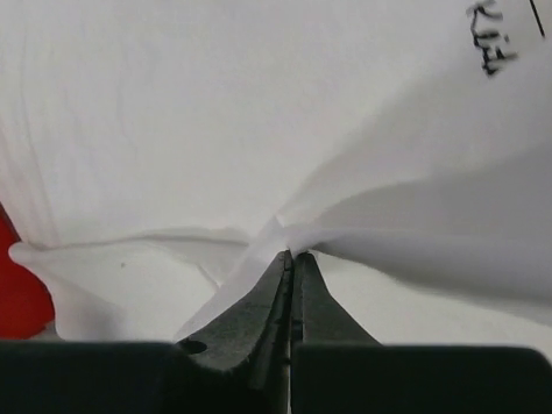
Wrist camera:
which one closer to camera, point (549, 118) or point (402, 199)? point (549, 118)
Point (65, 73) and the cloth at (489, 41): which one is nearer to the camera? cloth at (489, 41)
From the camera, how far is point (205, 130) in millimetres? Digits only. 264
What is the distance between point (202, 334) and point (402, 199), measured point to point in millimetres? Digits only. 135
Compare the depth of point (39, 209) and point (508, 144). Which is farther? point (39, 209)
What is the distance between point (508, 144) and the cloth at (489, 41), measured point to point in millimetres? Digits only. 37
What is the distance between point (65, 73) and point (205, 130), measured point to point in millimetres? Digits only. 144
